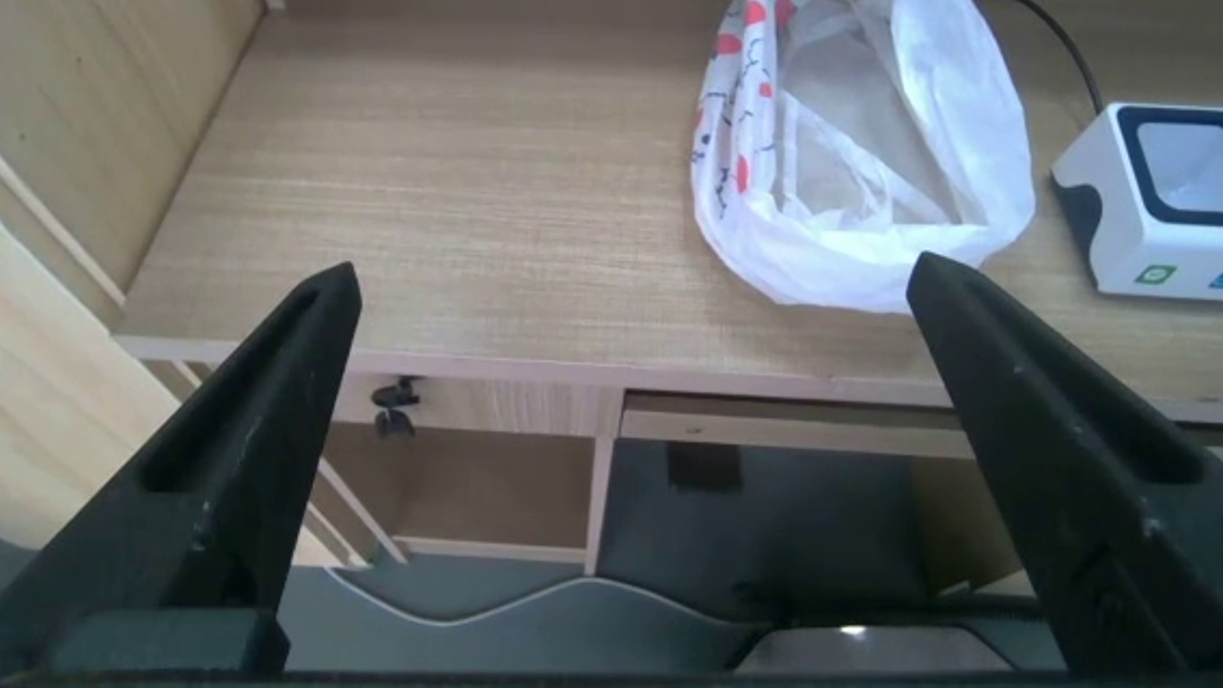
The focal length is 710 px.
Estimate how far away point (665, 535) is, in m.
1.073
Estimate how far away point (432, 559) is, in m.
1.053
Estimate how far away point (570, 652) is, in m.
0.989
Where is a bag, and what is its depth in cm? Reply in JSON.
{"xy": [859, 160], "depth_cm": 50.4}
